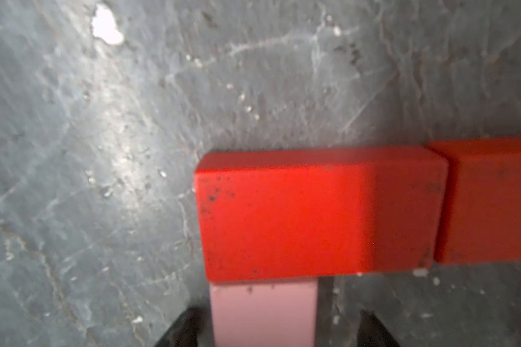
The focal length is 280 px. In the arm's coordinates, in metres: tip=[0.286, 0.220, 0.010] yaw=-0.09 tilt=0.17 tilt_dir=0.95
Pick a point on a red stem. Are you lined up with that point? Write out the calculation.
Red stem: at (319, 213)
Going straight down, the gripper lands at: (282, 324)
Offset right in the picture ≈ 0.008 m
Offset up in the picture ≈ 0.046 m
Picture right, in the arm's axes = (cos(yaw), sin(yaw)) = (cos(-0.09), sin(-0.09)) = (0.996, -0.090)
Picture up, in the arm's axes = (-sin(yaw), cos(yaw)) = (0.090, 0.996)
Move = offset right · picture right + offset up · picture up = 0.008 · (0.996, -0.090) + 0.046 · (0.090, 0.996) = (0.012, 0.045) m
New position = tip + move = (0.286, 0.220) + (0.012, 0.045) = (0.298, 0.265) m
Length of the move = √(0.012² + 0.045²) = 0.047 m
Lined up (within 0.02 m)? 0.047 ≥ 0.02, so no
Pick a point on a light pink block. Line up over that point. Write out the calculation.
Light pink block: at (263, 346)
Going straight down, the gripper lands at: (282, 324)
Offset right in the picture ≈ -0.006 m
Offset up in the picture ≈ 0.004 m
Picture right, in the arm's axes = (cos(yaw), sin(yaw)) = (cos(-0.09), sin(-0.09)) = (0.996, -0.090)
Picture up, in the arm's axes = (-sin(yaw), cos(yaw)) = (0.090, 0.996)
Move = offset right · picture right + offset up · picture up = -0.006 · (0.996, -0.090) + 0.004 · (0.090, 0.996) = (-0.006, 0.005) m
New position = tip + move = (0.286, 0.220) + (-0.006, 0.005) = (0.280, 0.225) m
Length of the move = √((-0.006)² + 0.005²) = 0.008 m
Lined up before the move (within 0.02 m)? 0.008 < 0.02, so yes
